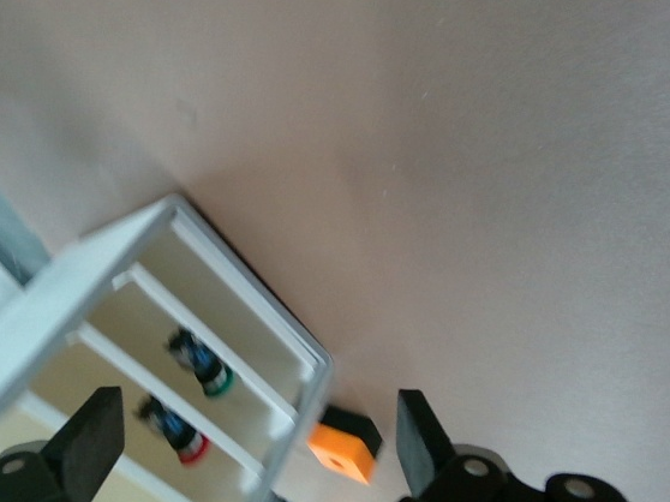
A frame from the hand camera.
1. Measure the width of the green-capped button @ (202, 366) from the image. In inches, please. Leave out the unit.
1.2
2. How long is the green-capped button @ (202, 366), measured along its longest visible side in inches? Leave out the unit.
3.3
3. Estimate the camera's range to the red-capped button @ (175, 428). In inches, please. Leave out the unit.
17.8
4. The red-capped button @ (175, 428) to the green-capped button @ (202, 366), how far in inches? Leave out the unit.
2.5
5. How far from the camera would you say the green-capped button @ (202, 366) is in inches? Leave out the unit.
18.8
